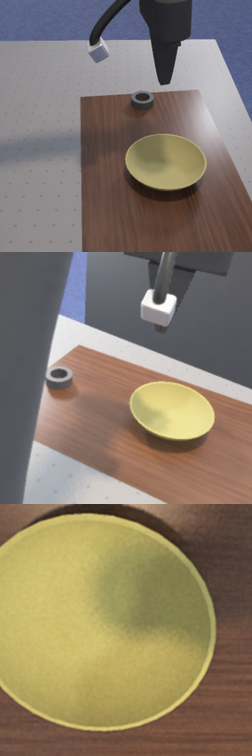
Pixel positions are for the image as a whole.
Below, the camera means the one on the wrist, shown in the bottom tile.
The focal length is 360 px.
Q: What's the camera depth reading for the bowl at (94,621) (centimetres)? Tell me briefly.
A: Maybe 23.9 centimetres.
Q: Let me know the depth of the surface at (182,659). [centimetres] Tell me briefly.
A: Its depth is about 23.5 centimetres.
Q: Estimate the distance from the camera to the surface at (76,601). [centimetres] Tell me briefly.
A: Roughly 23.3 centimetres from the viewpoint.
Q: Report the depth value at the surface at (93,636). [centimetres] Tell me briefly.
A: It's 24.4 centimetres away.
Q: Could you figure out which of the surface at (105,519) and the surface at (6,591) is farther away? Tell me briefly.
A: That would be the surface at (6,591).
Q: Is the gap between the camera and the surface at (119,512) smaller than 8.8 centimetres?
A: No
Q: From where this photo was taken, how far away is the surface at (151,557) (centimetres)? Tell me briefly.
A: 20.9 centimetres or so.
